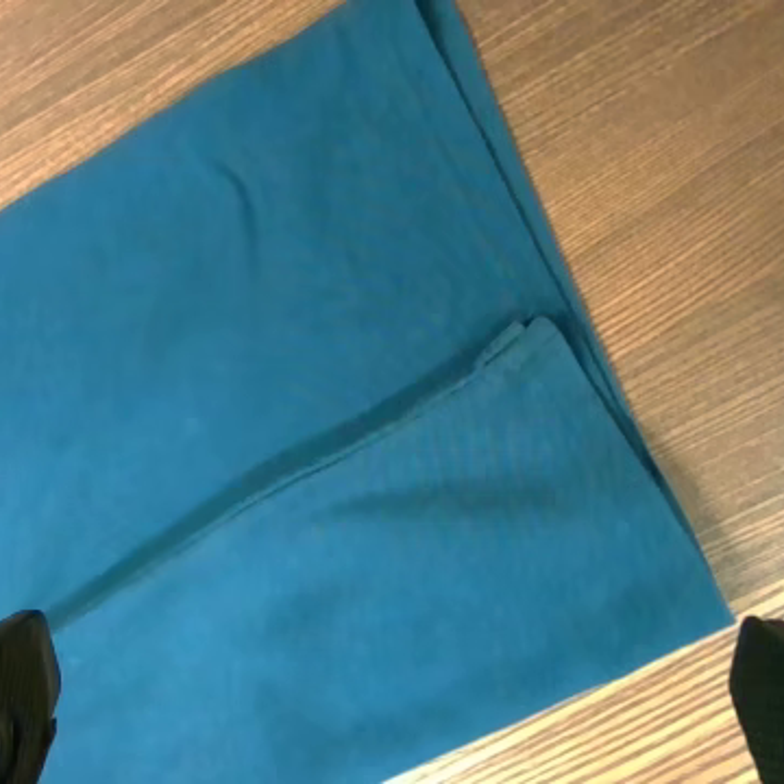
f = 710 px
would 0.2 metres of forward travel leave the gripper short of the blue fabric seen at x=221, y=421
Yes
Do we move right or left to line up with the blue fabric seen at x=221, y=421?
Left
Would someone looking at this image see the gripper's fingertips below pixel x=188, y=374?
Yes
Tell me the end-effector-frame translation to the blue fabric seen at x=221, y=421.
Left: 0.094 metres; down: 0.087 metres; forward: 0.238 metres
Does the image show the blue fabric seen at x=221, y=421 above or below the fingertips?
Above
